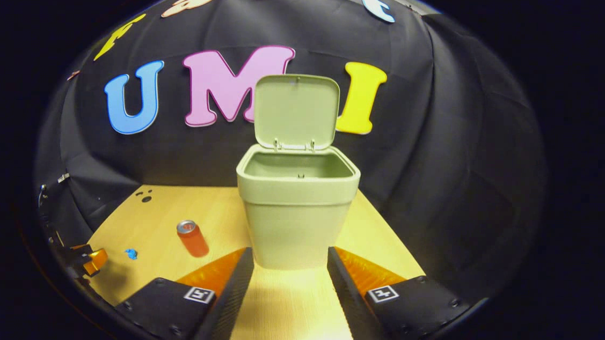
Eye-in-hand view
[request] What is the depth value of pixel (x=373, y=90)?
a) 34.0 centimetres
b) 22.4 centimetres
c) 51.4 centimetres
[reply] c
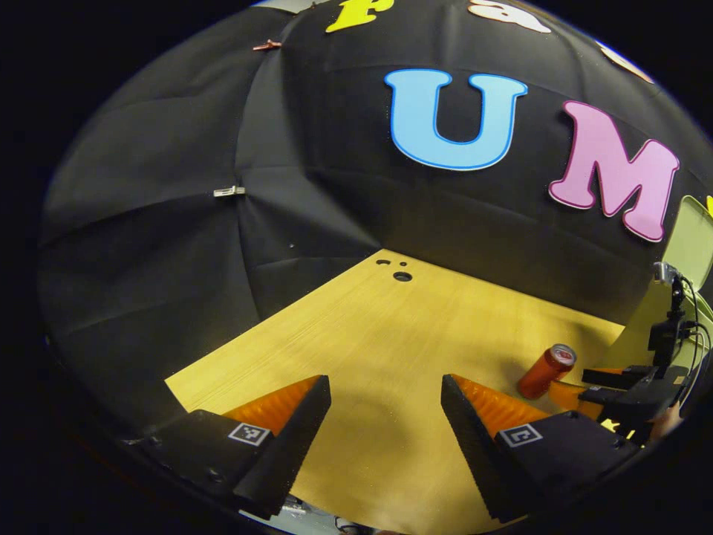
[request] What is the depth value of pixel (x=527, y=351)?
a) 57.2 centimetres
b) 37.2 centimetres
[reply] b
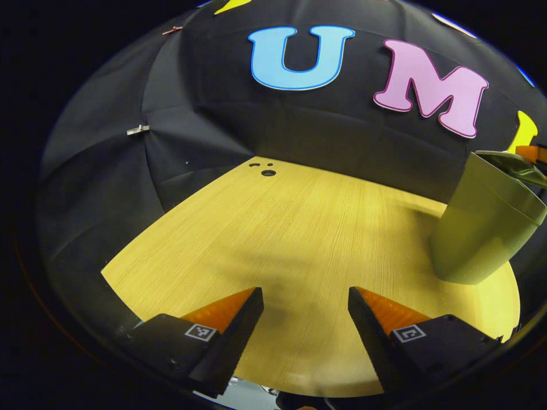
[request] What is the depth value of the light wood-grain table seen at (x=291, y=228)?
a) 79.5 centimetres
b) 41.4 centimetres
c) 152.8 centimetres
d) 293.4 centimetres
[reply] b
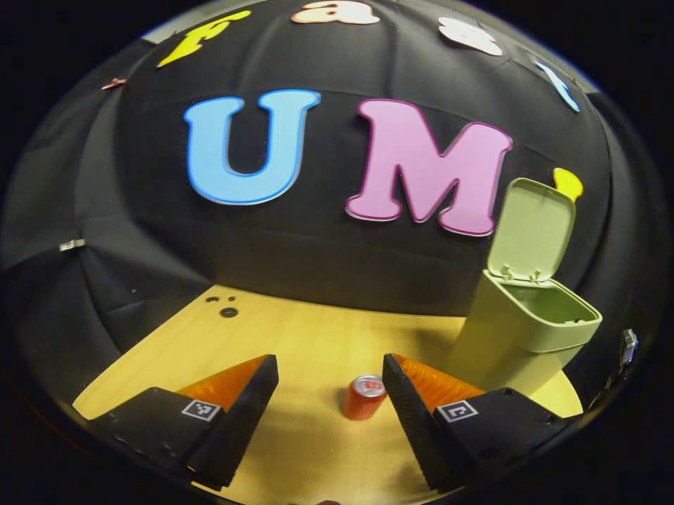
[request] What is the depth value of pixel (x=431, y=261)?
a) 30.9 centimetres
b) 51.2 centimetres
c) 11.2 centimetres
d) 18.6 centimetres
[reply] b
